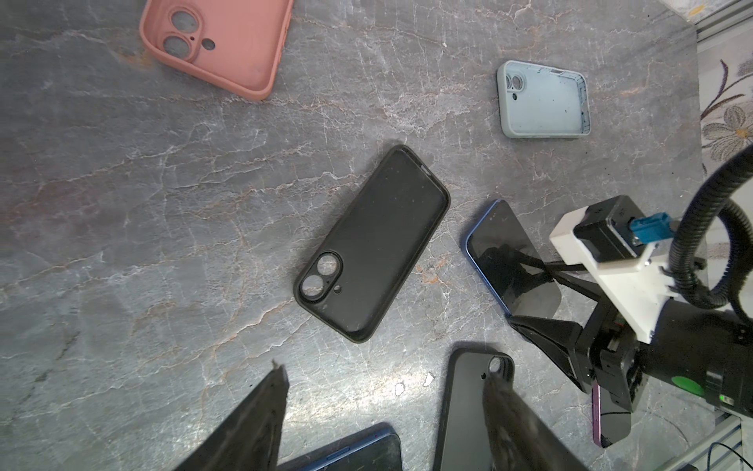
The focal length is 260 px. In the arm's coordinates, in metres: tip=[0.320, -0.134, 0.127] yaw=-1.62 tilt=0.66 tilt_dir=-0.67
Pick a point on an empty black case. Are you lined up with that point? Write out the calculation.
Empty black case: at (371, 244)
Where the gripper would land if it went straight down: (320, 314)
Error right in the image ≈ 0.043 m
Error up in the image ≈ 0.049 m
Image right, in the arm's axes = (cos(yaw), sin(yaw)) = (cos(-1.62), sin(-1.62)) = (-0.049, -0.999)
Image up, in the arm's axes = (-sin(yaw), cos(yaw)) = (0.999, -0.049)
Move = error right * image right + error up * image up = 0.043 * (-0.049, -0.999) + 0.049 * (0.999, -0.049) = (0.047, -0.045) m
Goal = tip + move = (0.320, -0.134) + (0.047, -0.045) = (0.367, -0.179) m
Distance to move = sqrt(0.047^2 + (-0.045)^2) = 0.065 m
Lined up (within 0.02 m)? 0.065 >= 0.02, so no
